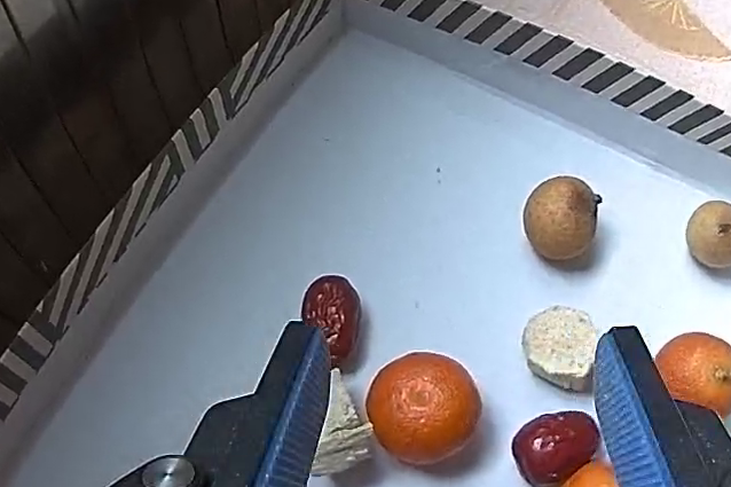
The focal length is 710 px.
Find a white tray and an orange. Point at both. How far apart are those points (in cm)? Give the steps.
White tray: at (382, 139), depth ≈ 26.8 cm
Orange: at (419, 402), depth ≈ 19.0 cm
Gap in the image plane ≈ 8.0 cm
Depth gap = 26.8 - 19.0 = 7.8 cm
Distance = √(gap in the image plane² + depth gap²) = √(8.0² + 7.8²) = 11.2 cm
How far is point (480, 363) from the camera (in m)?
0.22
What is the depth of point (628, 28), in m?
0.32
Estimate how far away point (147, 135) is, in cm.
27.3
